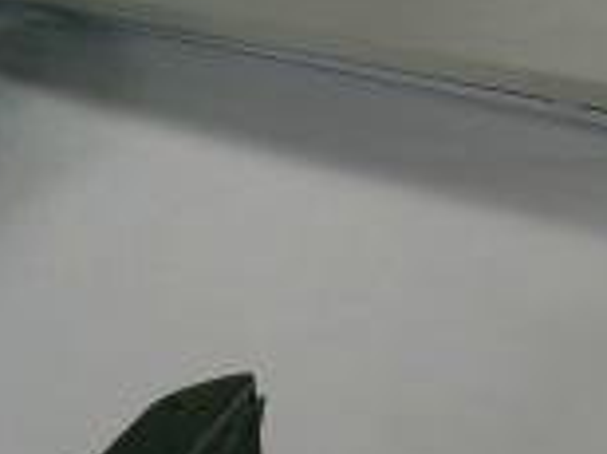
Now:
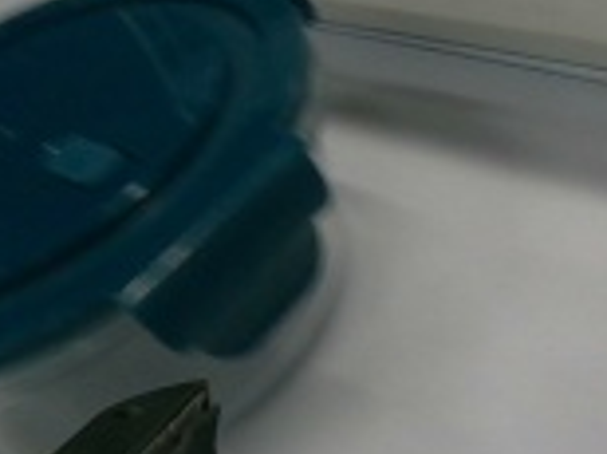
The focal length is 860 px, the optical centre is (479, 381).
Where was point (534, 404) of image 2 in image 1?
[303, 365]
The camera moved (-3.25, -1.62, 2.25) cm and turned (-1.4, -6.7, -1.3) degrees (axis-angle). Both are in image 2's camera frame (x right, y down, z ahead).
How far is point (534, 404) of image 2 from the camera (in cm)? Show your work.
In image 1: (303, 365)
Lens distortion: small
With the camera's turn undone = (303, 365) rotated by (1.4, 6.7, 1.3) degrees = (406, 342)
Shift in x = 406 - 534 = -128 px
Pixels from centre = 406 - 479 = -73 px
Depth = (focal length · move right - pixels from centre · move ahead) / shift = (860 · (-3.25) - (-73) · 2.25) / (-128) = (-2795 - (-164.25)) / (-128) = -2630.75 / (-128) = 20.6 cm
